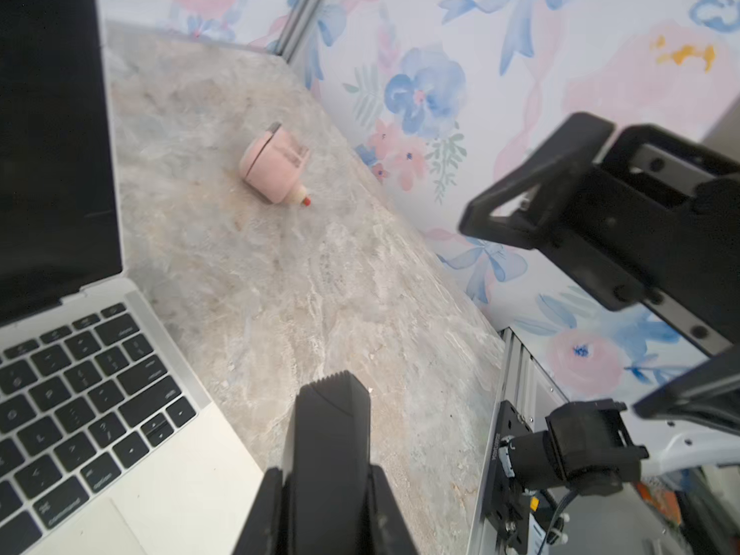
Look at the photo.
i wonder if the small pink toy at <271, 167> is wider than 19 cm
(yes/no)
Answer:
no
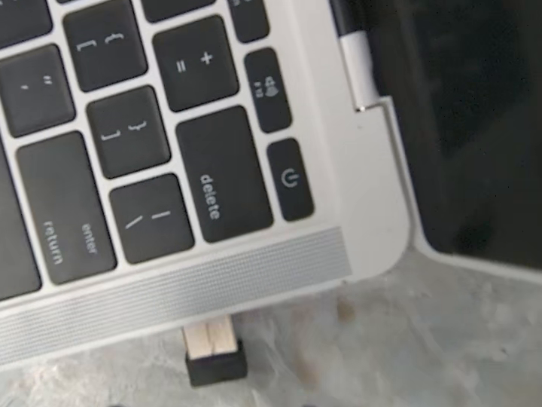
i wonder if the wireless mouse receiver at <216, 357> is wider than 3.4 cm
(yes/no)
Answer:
no
